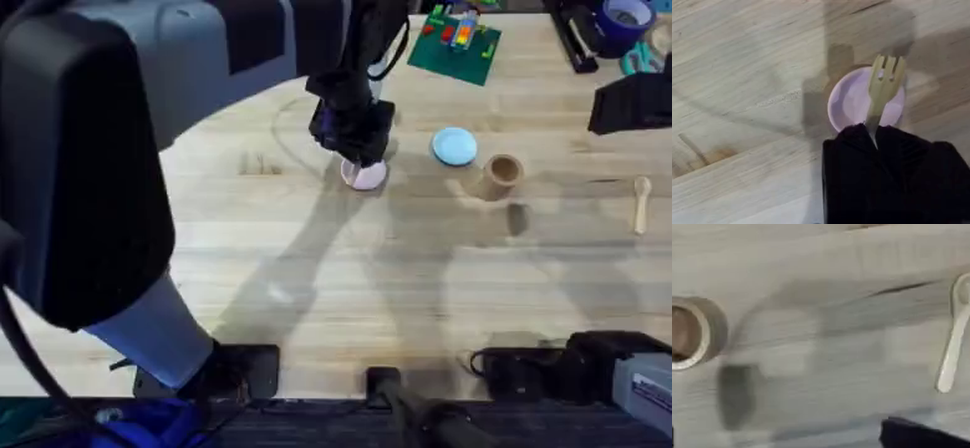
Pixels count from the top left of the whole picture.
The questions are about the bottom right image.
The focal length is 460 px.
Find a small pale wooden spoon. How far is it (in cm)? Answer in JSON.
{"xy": [956, 314], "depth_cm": 42.1}
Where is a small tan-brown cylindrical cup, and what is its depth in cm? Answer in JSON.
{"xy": [675, 334], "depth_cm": 38.3}
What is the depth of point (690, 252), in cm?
40.9
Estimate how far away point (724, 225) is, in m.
0.407
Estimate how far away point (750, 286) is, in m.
0.414
